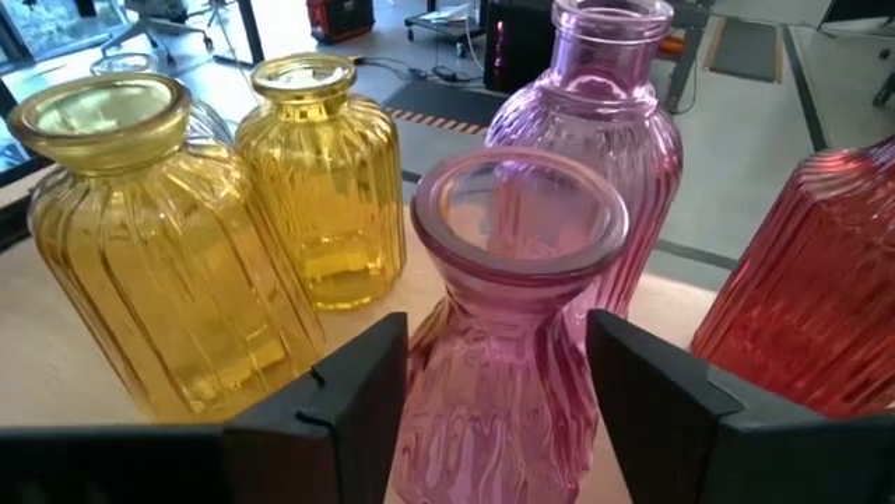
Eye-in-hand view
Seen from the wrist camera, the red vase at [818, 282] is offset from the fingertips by 9.2 centimetres to the right.
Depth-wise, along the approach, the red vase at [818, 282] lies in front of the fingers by 2.1 centimetres.
